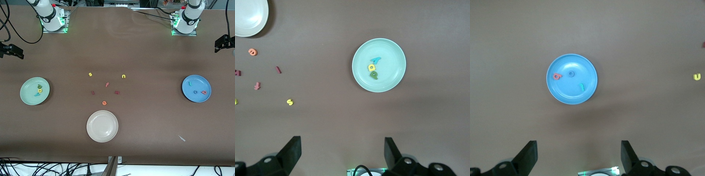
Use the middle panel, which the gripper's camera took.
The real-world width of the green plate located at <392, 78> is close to 199 mm.
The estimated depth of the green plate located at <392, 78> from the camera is 549 mm.
